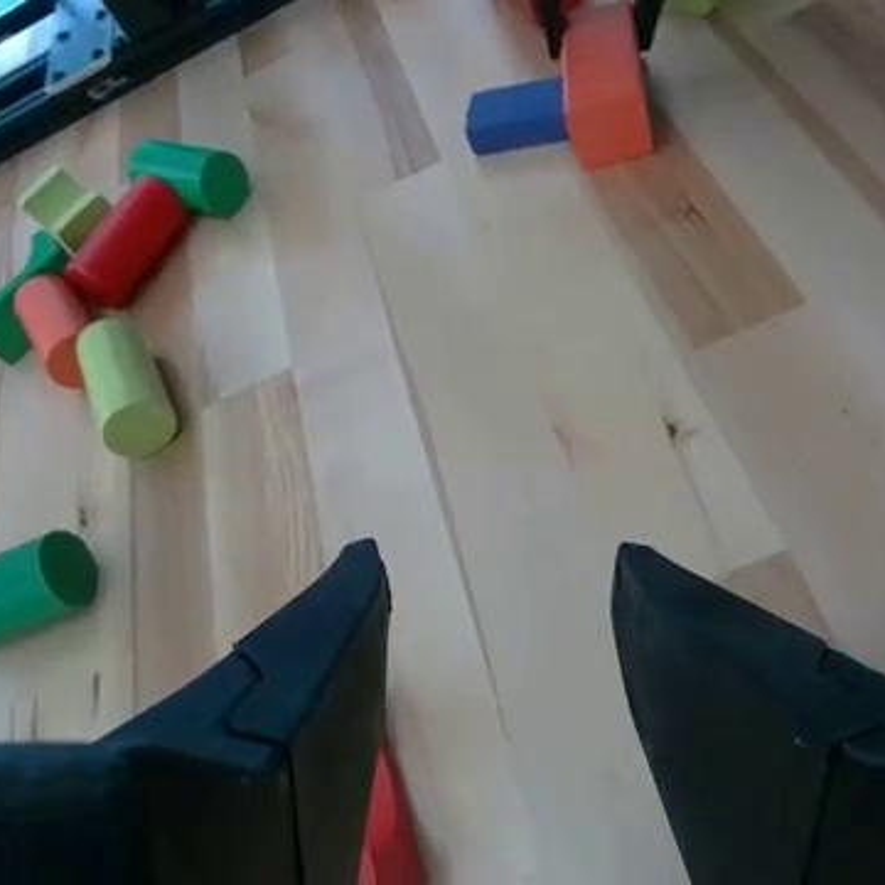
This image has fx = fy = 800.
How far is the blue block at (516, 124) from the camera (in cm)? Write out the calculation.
True size ≈ 2.6 cm
Edges: (510, 87), (521, 148)
Apparent size = √((521 − 510)² + (148 − 87)²) = 62 px
Depth = focal length × true size ÷ apparent size = 800 × 2.6 ÷ 62 = 33.5 cm
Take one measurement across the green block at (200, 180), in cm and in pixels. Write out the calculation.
True size ≈ 6.3 cm
Edges: (128, 169), (249, 188)
Apparent size = √((249 − 128)² + (188 − 169)²) = 122 px
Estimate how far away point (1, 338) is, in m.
0.39
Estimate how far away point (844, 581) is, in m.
0.21
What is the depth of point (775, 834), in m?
0.07
